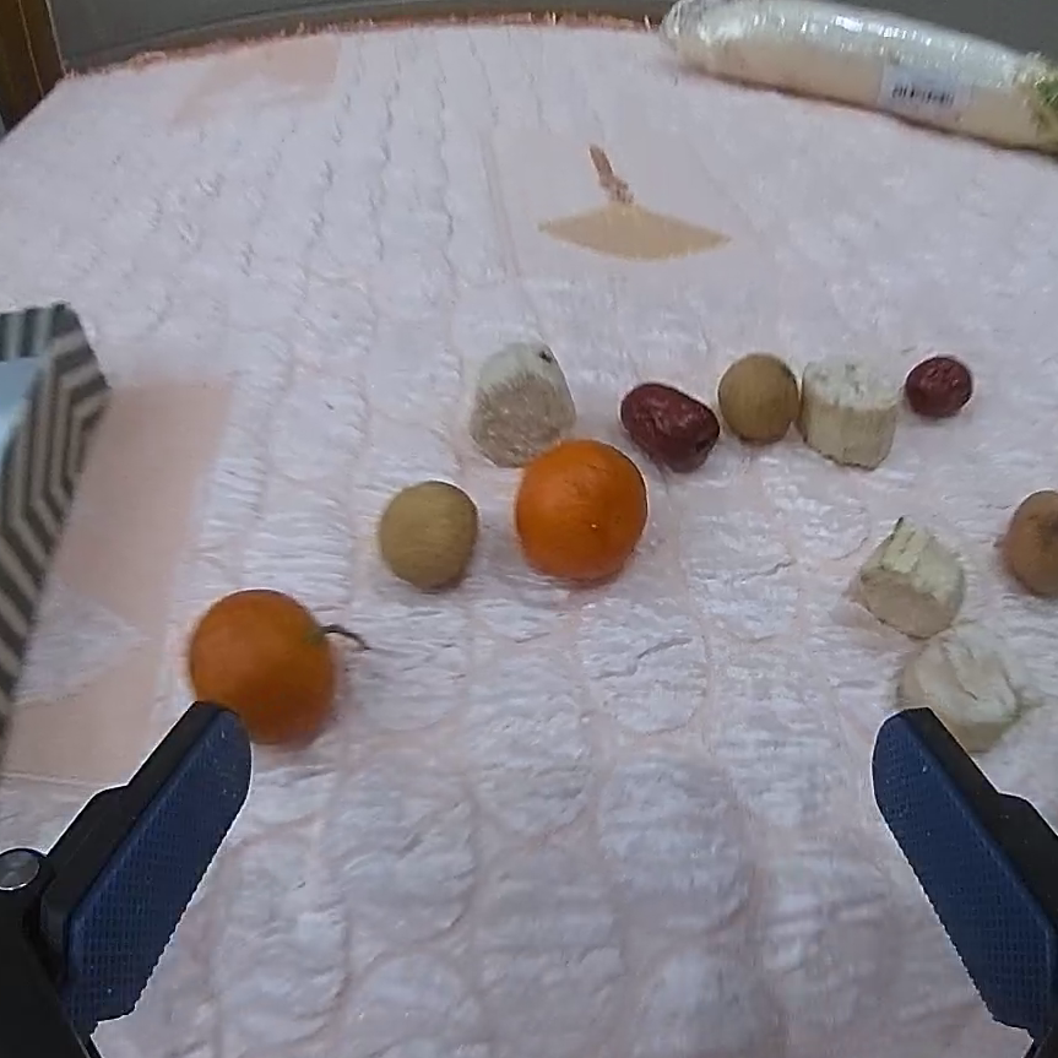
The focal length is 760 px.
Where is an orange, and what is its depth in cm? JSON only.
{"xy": [580, 499], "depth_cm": 16.7}
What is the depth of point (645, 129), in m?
0.360
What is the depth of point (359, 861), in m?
0.138
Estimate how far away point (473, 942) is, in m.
0.129
